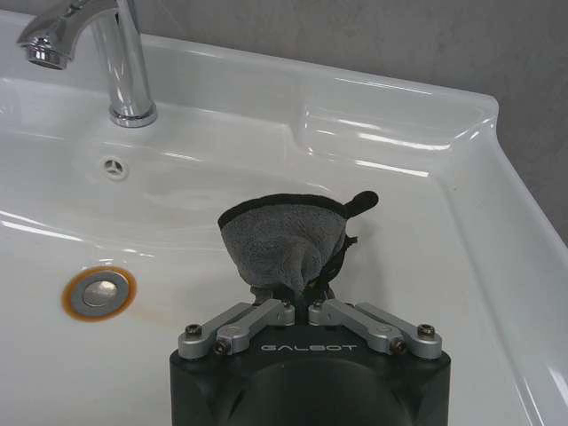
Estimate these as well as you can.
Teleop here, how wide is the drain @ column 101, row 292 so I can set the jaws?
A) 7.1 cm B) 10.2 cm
A)
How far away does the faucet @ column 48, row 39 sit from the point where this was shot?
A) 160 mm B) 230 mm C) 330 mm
B)
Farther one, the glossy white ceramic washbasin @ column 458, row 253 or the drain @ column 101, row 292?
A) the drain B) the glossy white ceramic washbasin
A)
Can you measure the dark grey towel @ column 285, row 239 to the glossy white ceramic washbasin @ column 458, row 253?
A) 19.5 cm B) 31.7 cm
A)
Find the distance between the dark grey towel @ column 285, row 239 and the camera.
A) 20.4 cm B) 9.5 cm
A)
